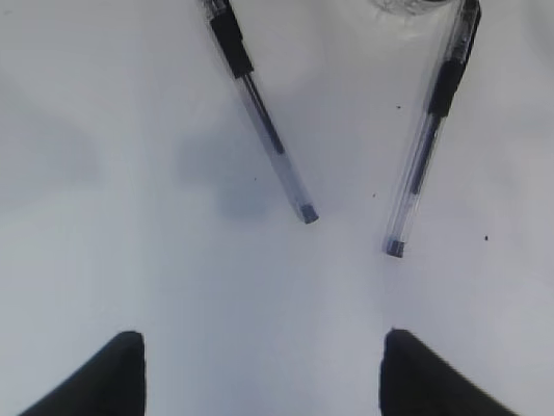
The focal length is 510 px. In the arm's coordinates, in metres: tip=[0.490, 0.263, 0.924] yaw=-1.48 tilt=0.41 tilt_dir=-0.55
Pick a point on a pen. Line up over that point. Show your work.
Pen: at (468, 18)
Spot straight below the gripper: (188, 282)
Error right in the image ≈ 0.156 m
Error up in the image ≈ 0.145 m
Image right, in the arm's axes = (cos(yaw), sin(yaw)) = (cos(-1.48), sin(-1.48)) = (0.091, -0.996)
Image up, in the arm's axes = (-sin(yaw), cos(yaw)) = (0.996, 0.091)
Move = error right × image right + error up × image up = 0.156 × (0.091, -0.996) + 0.145 × (0.996, 0.091) = (0.159, -0.142) m
Target = tip + move = (0.490, 0.263) + (0.159, -0.142) = (0.649, 0.121) m
Length of the move = √(0.159² + (-0.142)²) = 0.213 m
Lined up to begin with (within 0.02 m)? 0.213 ≥ 0.02, so no
